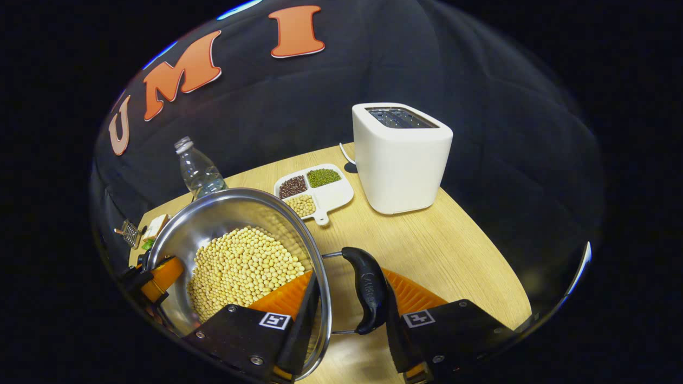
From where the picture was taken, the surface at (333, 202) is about 29.3 centimeters away.
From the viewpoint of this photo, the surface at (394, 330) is 5.5 centimeters away.
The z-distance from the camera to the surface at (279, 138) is 48.3 centimeters.
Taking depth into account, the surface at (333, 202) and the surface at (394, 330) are 24.7 centimeters apart.
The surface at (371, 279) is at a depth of 10.2 centimeters.
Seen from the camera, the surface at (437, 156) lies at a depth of 19.3 centimeters.
